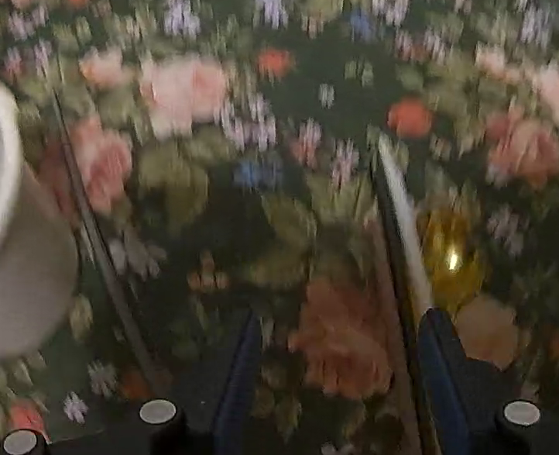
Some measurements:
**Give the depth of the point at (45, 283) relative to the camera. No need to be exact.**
179 millimetres.

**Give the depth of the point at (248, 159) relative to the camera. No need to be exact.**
247 millimetres.

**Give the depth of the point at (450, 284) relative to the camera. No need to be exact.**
213 millimetres.

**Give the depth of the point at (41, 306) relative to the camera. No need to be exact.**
183 millimetres.

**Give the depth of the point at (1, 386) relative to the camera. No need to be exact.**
188 millimetres.

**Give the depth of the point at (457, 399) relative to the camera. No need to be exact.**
82 millimetres.

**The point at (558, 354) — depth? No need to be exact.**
207 millimetres.

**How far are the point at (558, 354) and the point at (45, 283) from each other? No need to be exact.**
243 millimetres.

